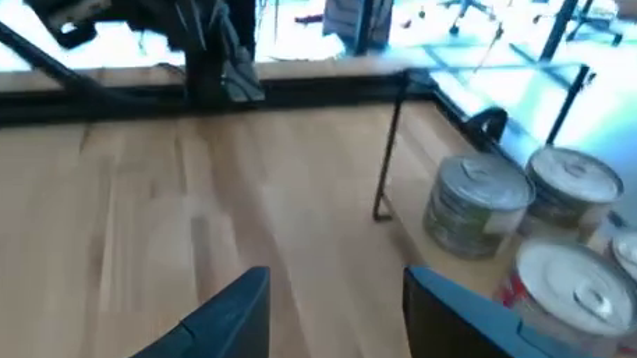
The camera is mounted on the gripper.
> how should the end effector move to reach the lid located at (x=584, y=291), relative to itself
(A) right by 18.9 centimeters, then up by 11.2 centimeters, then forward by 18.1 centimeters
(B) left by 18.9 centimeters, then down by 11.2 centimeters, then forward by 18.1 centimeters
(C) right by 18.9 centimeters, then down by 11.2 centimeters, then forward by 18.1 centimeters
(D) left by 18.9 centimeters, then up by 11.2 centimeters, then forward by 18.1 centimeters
C
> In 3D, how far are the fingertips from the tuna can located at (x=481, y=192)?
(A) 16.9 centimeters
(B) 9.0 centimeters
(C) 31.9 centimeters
C
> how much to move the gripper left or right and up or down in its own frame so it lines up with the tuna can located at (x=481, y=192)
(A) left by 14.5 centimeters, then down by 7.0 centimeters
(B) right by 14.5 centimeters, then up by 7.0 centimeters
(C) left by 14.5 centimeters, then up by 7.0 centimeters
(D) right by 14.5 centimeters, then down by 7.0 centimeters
D
